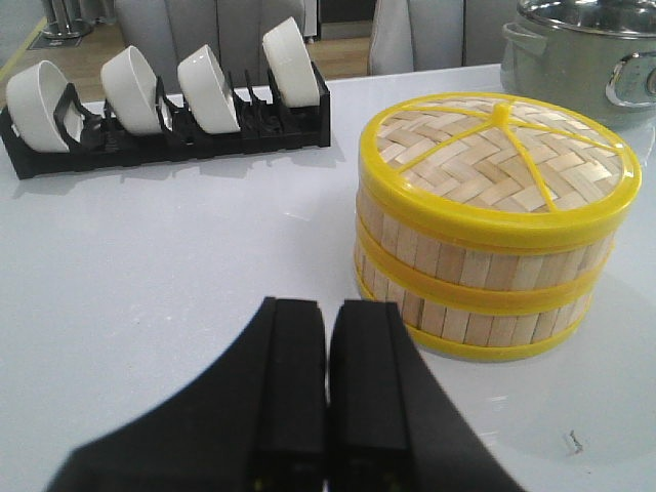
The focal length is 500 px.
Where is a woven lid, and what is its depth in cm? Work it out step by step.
Location: (488, 171)
Opposite edges: (361, 151), (636, 193)
Size in pixels = √((636 − 361)² + (193 − 151)²) = 278 px
Physical size ≈ 20.3 cm
Depth = focal length × physical size ÷ size in pixels = 500 × 20.3 ÷ 278 = 36.5 cm
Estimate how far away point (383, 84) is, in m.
0.88
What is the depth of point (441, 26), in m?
1.06
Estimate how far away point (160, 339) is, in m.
0.43
